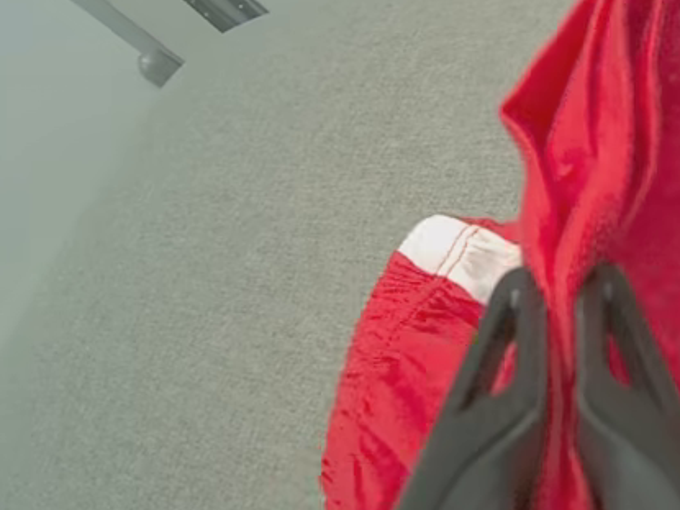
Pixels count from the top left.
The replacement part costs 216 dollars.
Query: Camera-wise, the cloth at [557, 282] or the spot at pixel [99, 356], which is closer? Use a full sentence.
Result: Between the cloth at [557, 282] and the spot at pixel [99, 356], the one more in the foreground is the cloth at [557, 282].
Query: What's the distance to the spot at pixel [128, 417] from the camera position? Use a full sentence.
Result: In this image, the depth of the spot at pixel [128, 417] is roughly 17.1 inches.
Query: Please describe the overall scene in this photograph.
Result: A dark grey gripper is closed on a piece of red fabric, which is bunched up between its jaws. Another section of red fabric with a white band lies beside it. The background is a plain, grey, textured surface, with part of a grey object visible at the upper left.
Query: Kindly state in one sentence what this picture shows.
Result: The picture shows a gripper pinching red fabric above a grey surface, with a white-banded red section of fabric next to it.
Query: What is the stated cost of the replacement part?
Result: 216 dollars.
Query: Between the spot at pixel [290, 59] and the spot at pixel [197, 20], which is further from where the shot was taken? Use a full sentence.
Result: Given the spot at pixel [197, 20] and the spot at pixel [290, 59], the farther one from the lens is the spot at pixel [197, 20].
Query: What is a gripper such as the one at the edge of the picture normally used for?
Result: Grasping and holding objects.
